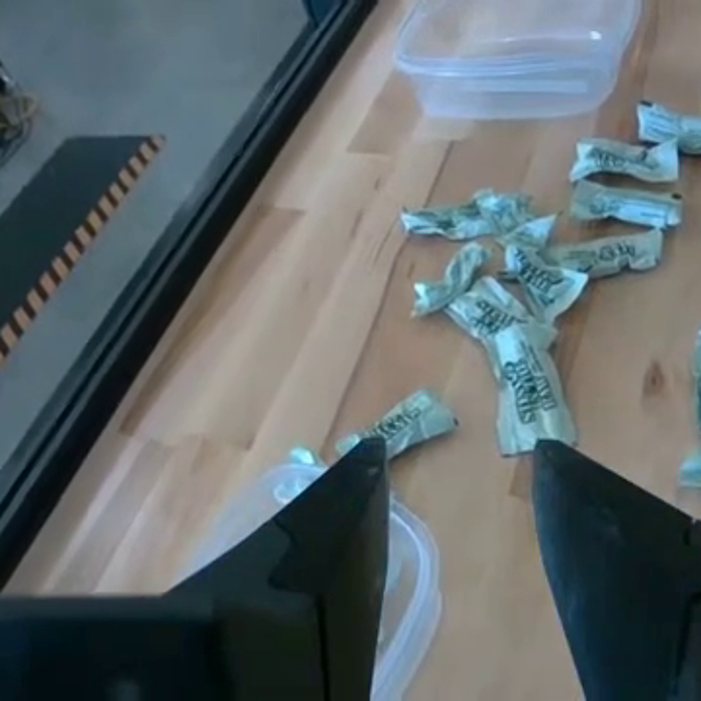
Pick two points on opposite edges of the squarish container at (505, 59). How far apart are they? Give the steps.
Actual size ~ 13.3 cm
Edges: (396, 59), (620, 59)
Apparent size = 620 - 396 = 224 px
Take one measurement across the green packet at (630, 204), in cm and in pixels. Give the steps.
Actual size ~ 5.4 cm
Edges: (573, 199), (682, 210)
Apparent size = sqrt((682 - 573)**2 + (210 - 199)**2) = 110 px
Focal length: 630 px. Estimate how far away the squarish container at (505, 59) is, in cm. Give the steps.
Distance from the camera = focal length * actual size / apparent size = 630 * 13.3 / 224 = 37.4 cm
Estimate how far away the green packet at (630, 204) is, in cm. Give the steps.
Distance from the camera = focal length * actual size / apparent size = 630 * 5.4 / 110 = 30.9 cm
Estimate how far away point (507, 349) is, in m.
0.294
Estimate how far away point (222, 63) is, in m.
2.387
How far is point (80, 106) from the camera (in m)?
2.494
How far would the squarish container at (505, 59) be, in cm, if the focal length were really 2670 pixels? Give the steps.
Distance from the camera = focal length * actual size / apparent size = 2670 * 13.3 / 224 = 158.5 cm
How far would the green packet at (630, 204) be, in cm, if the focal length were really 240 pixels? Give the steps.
Distance from the camera = focal length * actual size / apparent size = 240 * 5.4 / 110 = 11.8 cm
